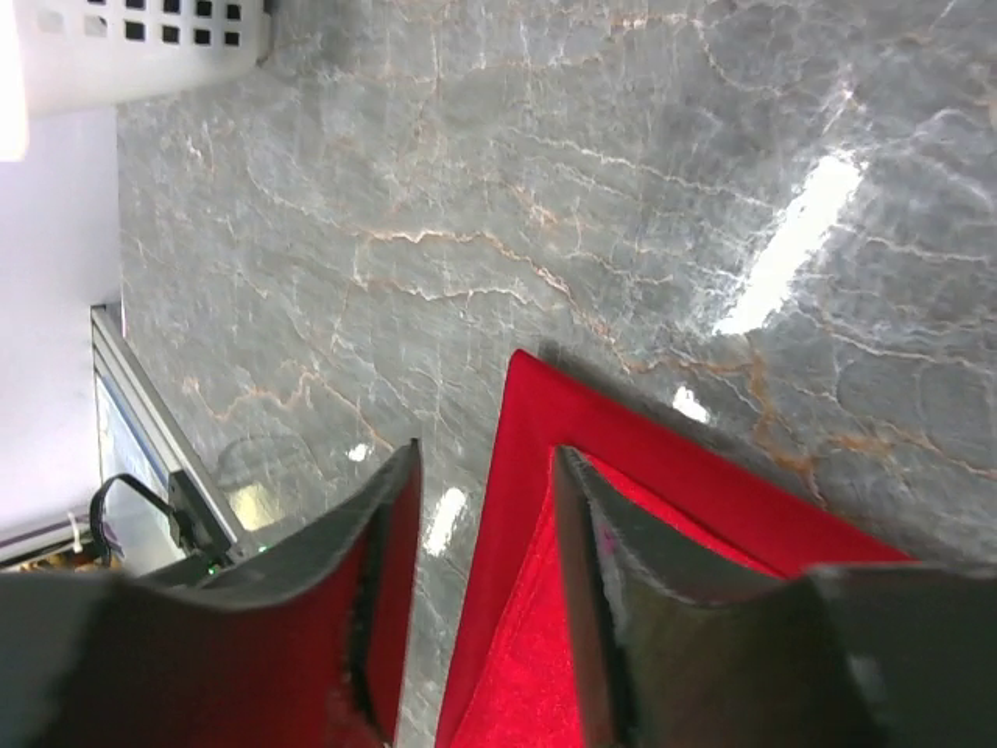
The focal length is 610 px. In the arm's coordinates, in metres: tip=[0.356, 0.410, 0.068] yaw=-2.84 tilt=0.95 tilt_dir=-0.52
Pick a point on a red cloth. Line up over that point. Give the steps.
Red cloth: pixel (510, 684)
Where the gripper would land: (580, 424)
Gap right in the image ≈ -0.033 m
Gap up in the image ≈ -0.112 m
Image right, in the arm's axes = (cos(yaw), sin(yaw)) = (cos(-2.84), sin(-2.84)) = (-0.955, -0.297)
Image up, in the arm's axes = (-sin(yaw), cos(yaw)) = (0.297, -0.955)
Move = gap right · image right + gap up · image up = -0.033 · (-0.955, -0.297) + (-0.112) · (0.297, -0.955) = (-0.002, 0.117) m
New position = tip + move = (0.356, 0.410) + (-0.002, 0.117) = (0.354, 0.527) m
Length of the move = √((-0.002)² + 0.117²) = 0.117 m
Lined up to begin with (within 0.02 m)? 0.117 ≥ 0.02, so no
